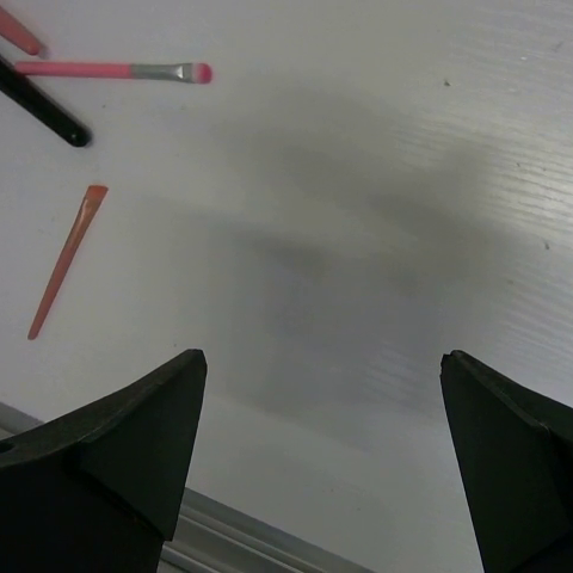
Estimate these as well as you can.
Estimate the left/right move needed to align the gripper with the black handle near (12,84). In millimeters, please.
150 left
Estimate the left/right move needed to align the gripper with the thin pink brush near (119,69). In millimeters, please.
94 left
Estimate the left/right move needed to align the gripper with the orange-pink stick near (63,260). In millimeters, please.
140 left
The thin pink brush near (119,69): how far in front of the fingers, along the direction the hand points? In millimeters, please.
140
Along the approach axis only, how far from the fingertips to the black handle near (12,84)? In millimeters, please.
144
